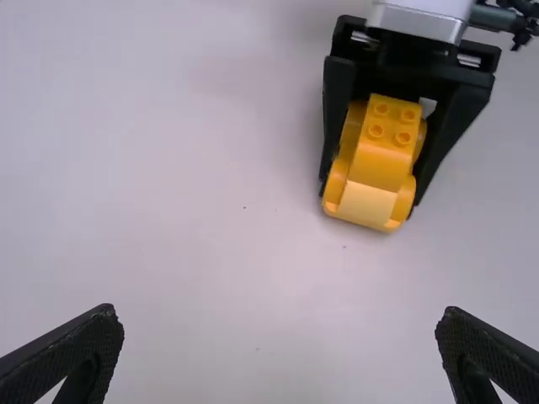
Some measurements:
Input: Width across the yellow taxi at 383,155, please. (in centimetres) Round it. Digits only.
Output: 5
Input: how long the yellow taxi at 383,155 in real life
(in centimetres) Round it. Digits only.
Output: 8
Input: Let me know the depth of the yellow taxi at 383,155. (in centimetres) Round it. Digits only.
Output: 19
